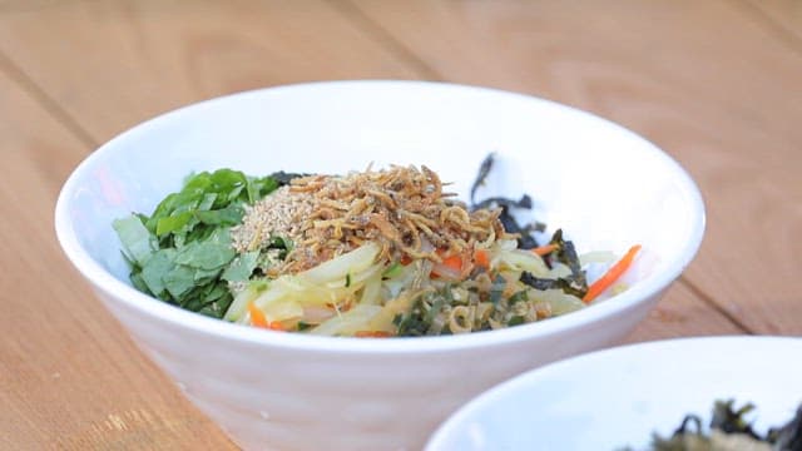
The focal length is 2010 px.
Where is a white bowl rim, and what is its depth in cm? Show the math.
Pixel: (371, 346)
Endpoints: (60, 241), (697, 251)
Size in the image = √((697 - 60)² + (251 - 241)²) = 637 px
Physical size ≈ 17.7 cm
Distance from the camera = focal length × physical size / size in the image = 2010 × 17.7 / 637 = 55.9 cm
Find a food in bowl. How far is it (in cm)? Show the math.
Pixel: (355, 253)
Endpoints: (118, 234), (622, 272)
Size in the image = √((622 - 118)² + (272 - 234)²) = 505 px
Physical size ≈ 15.8 cm
Distance from the camera = focal length × physical size / size in the image = 2010 × 15.8 / 505 = 62.9 cm
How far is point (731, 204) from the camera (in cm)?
77.4
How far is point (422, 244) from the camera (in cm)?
62.4
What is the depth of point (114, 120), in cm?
81.9
